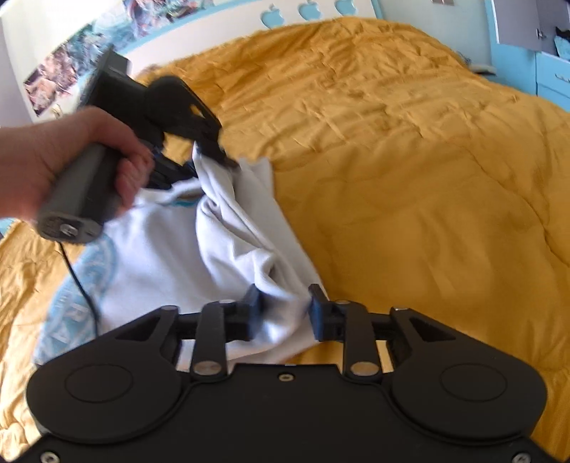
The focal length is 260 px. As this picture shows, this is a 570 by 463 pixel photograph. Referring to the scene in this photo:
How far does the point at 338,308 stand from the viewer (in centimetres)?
9.4

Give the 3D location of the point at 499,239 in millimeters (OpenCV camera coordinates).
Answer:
(145, 7, 136)

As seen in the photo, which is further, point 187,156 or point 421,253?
point 187,156

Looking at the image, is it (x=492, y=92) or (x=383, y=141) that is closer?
(x=383, y=141)

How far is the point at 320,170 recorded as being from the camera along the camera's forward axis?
29.0 centimetres

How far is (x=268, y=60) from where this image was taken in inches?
29.25

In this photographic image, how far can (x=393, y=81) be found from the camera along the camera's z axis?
0.514 m

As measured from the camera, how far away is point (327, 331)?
91mm

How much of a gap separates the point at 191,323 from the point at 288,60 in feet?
2.859

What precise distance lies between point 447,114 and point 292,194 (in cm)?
28.8

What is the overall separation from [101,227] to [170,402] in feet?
0.386

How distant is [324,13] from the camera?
33.93 inches

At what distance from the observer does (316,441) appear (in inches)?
1.45

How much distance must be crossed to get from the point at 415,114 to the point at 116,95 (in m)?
0.397

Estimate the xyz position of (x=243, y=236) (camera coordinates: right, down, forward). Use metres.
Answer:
(-0.026, 0.004, 0.164)

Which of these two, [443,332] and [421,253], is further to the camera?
[421,253]

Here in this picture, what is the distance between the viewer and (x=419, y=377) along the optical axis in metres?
0.049

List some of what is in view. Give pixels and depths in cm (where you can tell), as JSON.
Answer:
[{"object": "black cable", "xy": [82, 285]}, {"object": "bedspread", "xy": [410, 177], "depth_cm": 22.9}, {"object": "white headboard", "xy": [306, 9], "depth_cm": 85.2}, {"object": "sweatshirt", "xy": [171, 256]}]
